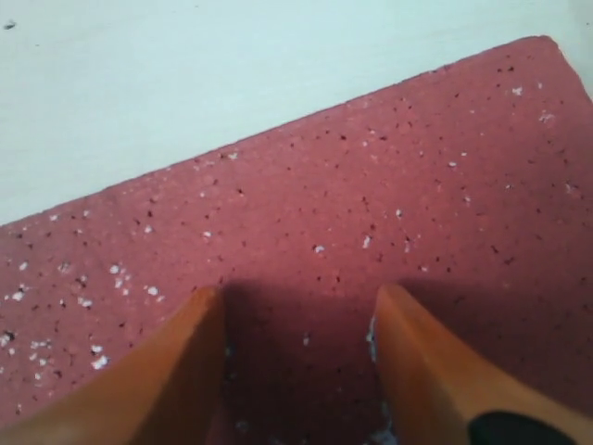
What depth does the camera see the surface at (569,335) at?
0.117 meters.
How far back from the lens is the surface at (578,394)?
0.114 meters.
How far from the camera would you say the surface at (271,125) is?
0.182 meters.
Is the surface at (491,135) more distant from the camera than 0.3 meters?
Nope.
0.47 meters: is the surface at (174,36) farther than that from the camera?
Nope.
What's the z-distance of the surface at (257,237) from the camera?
0.128 meters.
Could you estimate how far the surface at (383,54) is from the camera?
0.189 meters.
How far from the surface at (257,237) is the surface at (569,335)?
0.085 meters.
